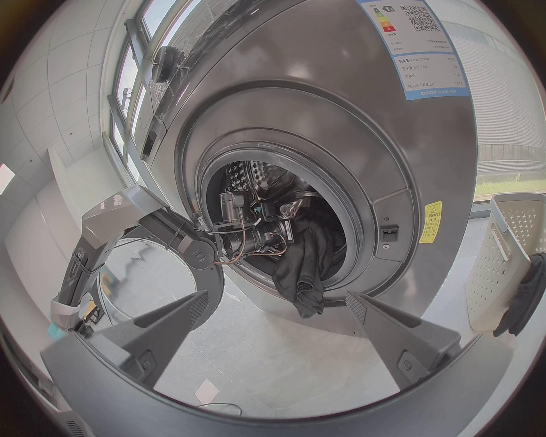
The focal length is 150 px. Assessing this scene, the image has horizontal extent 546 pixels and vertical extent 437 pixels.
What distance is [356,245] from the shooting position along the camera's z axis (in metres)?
0.18

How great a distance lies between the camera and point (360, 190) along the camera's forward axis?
141 mm

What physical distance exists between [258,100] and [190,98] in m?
0.10

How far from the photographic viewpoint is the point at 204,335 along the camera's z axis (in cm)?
60.2

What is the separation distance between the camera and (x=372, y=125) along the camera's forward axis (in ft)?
0.31

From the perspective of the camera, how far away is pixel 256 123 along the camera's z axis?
0.15 meters

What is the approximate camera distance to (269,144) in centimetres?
15.5

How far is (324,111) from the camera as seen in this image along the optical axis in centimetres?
10.9

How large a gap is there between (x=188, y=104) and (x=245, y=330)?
2.573 feet

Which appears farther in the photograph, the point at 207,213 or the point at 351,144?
the point at 207,213

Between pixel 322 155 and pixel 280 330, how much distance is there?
2.102 ft

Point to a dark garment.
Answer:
(523,298)

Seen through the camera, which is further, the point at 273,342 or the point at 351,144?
the point at 273,342

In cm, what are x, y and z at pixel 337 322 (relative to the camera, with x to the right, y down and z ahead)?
(18.6, 29.8, 34.9)

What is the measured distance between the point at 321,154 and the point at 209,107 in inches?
5.99

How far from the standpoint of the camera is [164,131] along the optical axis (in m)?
0.21

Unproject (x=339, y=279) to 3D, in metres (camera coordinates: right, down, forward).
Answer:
(0.118, 0.108, 0.239)

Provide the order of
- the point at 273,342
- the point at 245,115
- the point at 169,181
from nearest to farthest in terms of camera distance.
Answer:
the point at 245,115
the point at 169,181
the point at 273,342
